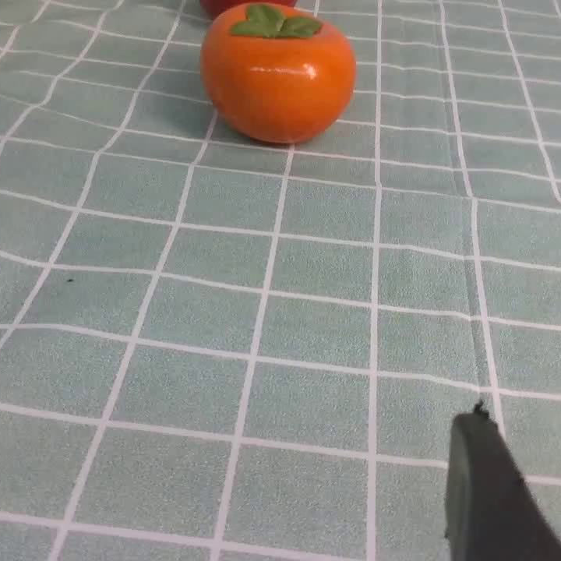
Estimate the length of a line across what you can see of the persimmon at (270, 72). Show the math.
Actual size ≈ 8.2 cm
Endpoints: (202, 45), (348, 103)
Size in pixels = √((348 − 202)² + (103 − 45)²) = 157 px
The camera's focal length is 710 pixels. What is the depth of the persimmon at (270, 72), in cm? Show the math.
Distance = focal length × actual size / size in pixels = 710 × 8.2 / 157 = 37.1 cm
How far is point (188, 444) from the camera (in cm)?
24.5
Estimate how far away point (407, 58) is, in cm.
48.0
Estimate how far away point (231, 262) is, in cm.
31.5
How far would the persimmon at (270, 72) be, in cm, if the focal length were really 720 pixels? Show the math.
Distance = focal length × actual size / size in pixels = 720 × 8.2 / 157 = 37.6 cm
